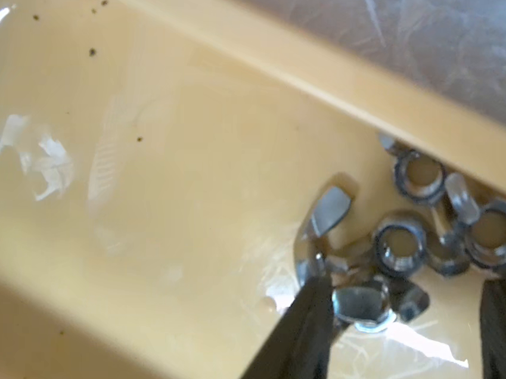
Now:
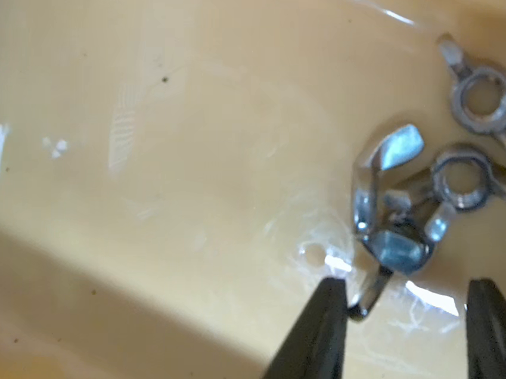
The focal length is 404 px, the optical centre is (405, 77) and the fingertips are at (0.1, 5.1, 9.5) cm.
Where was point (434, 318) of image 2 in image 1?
[375, 372]
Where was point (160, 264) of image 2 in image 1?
[126, 305]
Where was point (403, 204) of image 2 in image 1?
[341, 270]
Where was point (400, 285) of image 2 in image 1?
[346, 338]
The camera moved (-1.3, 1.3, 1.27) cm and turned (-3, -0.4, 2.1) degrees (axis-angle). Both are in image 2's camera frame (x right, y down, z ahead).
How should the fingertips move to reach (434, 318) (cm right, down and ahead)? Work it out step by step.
Same point in image 1: (375, 372)
Lens distortion: small
With the camera's turn undone = (375, 372) rotated by (3, 0.4, -2.1) degrees = (389, 341)
Shift in x = 389 - 434 = -45 px
Pixels from centre = 389 - 405 = -16 px
Depth = (focal length · move right - pixels from centre · move ahead) / shift = (404 · (-1.3) - (-16) · 1.27) / (-45) = (-525.2 - (-20.32)) / (-45) = -504.88 / (-45) = 11.2 cm
Right of the camera ≈ 0.8 cm
Down from the camera ≈ 6.3 cm
From the fingertips = (right, down, depth) - fingertips = (0.8, 6.3, 11.2) - (0.1, 5.1, 9.5) = (0.7, 1.2, 1.7) cm
Between the fingers? no
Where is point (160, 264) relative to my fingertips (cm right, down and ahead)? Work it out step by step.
Same point in image 1: (126, 305)
Lens distortion: small, but non-square pixels can throw off triangulation
Depth ≈ 11.8 cm
Right of the camera ≈ -7.2 cm
Down from the camera ≈ 5.1 cm
From the fingertips = (right, down, depth) - fingertips = (-7.2, 5.1, 11.8) - (0.1, 5.1, 9.5) = (-7.3, 0.0, 2.3) cm
Between the fingers? no
